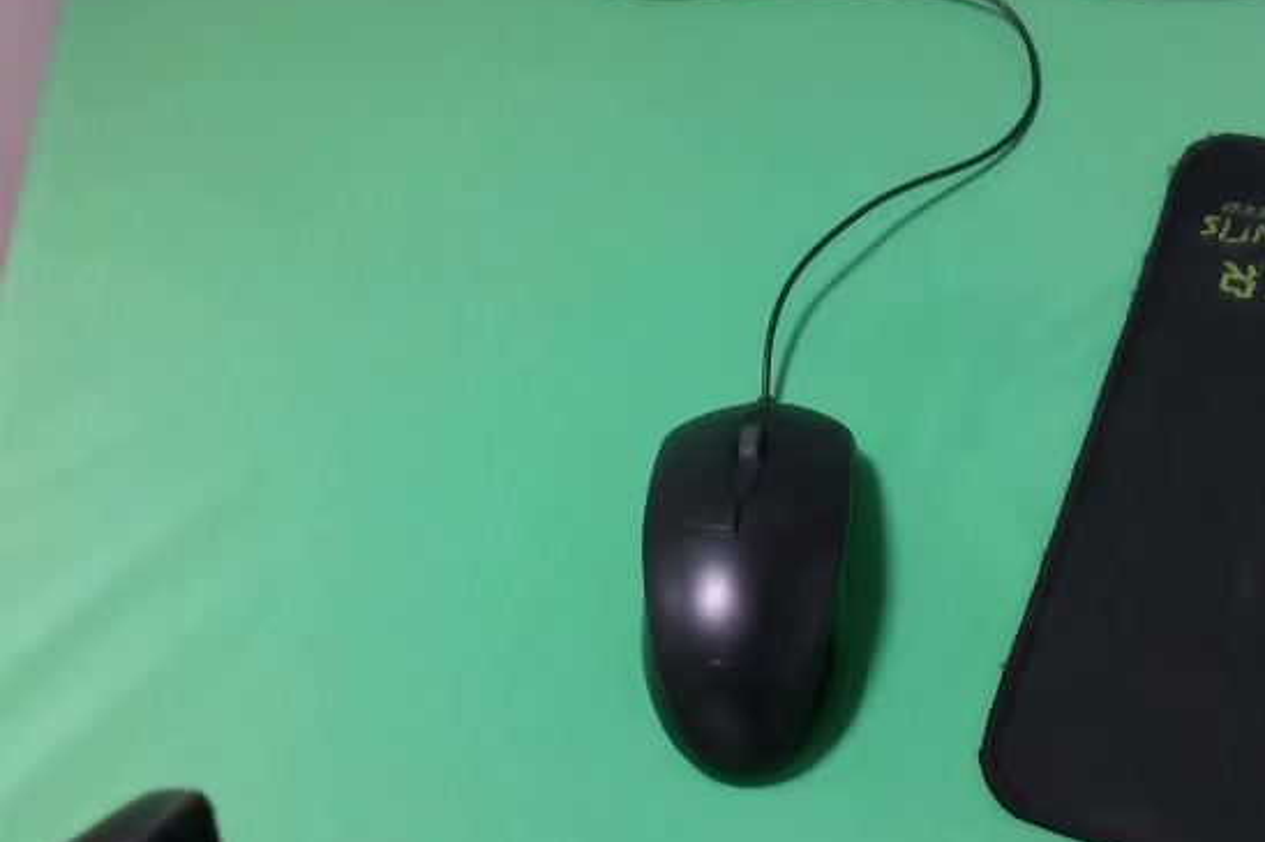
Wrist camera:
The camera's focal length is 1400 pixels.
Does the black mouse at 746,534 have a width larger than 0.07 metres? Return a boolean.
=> False
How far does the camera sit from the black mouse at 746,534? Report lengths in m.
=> Maybe 0.366 metres.
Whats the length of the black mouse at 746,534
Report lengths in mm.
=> Approximately 106 millimetres.
